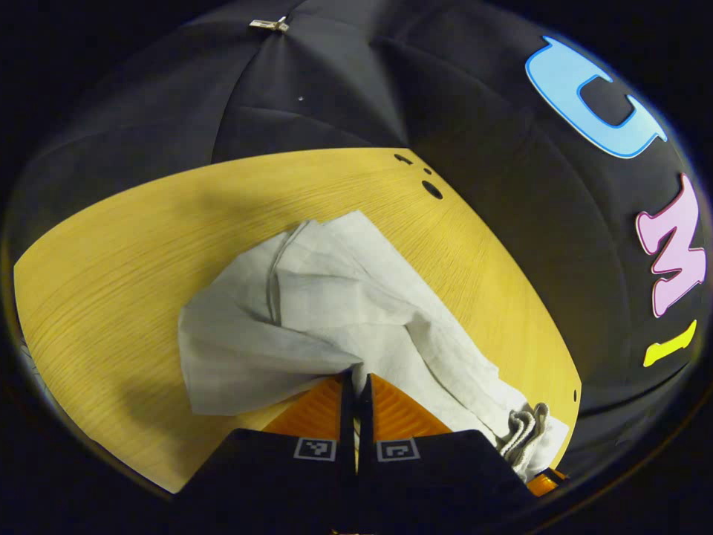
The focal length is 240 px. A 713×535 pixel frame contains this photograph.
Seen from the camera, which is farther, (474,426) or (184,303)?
(474,426)

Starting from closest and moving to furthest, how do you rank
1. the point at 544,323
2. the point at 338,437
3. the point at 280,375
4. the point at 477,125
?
the point at 338,437
the point at 280,375
the point at 477,125
the point at 544,323

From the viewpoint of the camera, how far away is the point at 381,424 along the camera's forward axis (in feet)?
0.237

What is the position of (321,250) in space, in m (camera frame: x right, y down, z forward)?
(-0.025, -0.014, 0.172)

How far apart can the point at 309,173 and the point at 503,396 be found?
0.372 meters

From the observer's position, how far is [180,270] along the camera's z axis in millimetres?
125

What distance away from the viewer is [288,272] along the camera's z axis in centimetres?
14.9

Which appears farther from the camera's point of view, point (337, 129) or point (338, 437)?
point (337, 129)

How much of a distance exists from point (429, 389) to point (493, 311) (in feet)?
0.732

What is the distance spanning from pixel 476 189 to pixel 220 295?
57.0cm

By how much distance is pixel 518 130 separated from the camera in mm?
306

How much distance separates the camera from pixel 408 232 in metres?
0.299

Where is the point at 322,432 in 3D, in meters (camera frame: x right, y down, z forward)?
(-0.012, 0.065, 0.063)

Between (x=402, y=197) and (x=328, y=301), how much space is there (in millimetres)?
267

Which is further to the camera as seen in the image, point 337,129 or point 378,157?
point 337,129

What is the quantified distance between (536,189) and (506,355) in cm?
37.9

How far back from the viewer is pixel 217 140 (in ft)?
1.314

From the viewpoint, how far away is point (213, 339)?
0.327 ft

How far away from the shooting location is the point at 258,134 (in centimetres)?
43.8

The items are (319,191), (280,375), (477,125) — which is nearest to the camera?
(280,375)

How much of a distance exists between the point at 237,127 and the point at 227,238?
1.467ft

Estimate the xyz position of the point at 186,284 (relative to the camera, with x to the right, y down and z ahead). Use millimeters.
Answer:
(-108, 12, 123)

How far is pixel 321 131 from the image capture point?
1.611 feet
